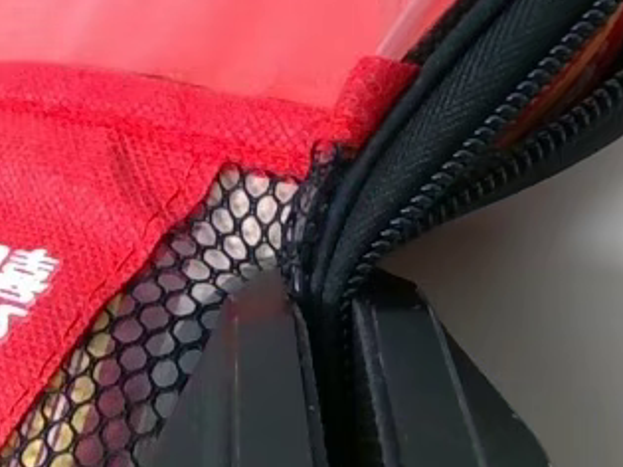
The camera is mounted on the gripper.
Which lies at the greater depth: the spot at pixel <301, 169> or the spot at pixel <60, 16>?
(A) the spot at pixel <60, 16> (B) the spot at pixel <301, 169>
A
Which lies at the greater depth: the spot at pixel <525, 133> or the spot at pixel <121, 135>?
(A) the spot at pixel <121, 135> (B) the spot at pixel <525, 133>
A
Which lies at the greater depth: the spot at pixel <266, 373> or the spot at pixel <6, 141>?
(A) the spot at pixel <6, 141> (B) the spot at pixel <266, 373>
A
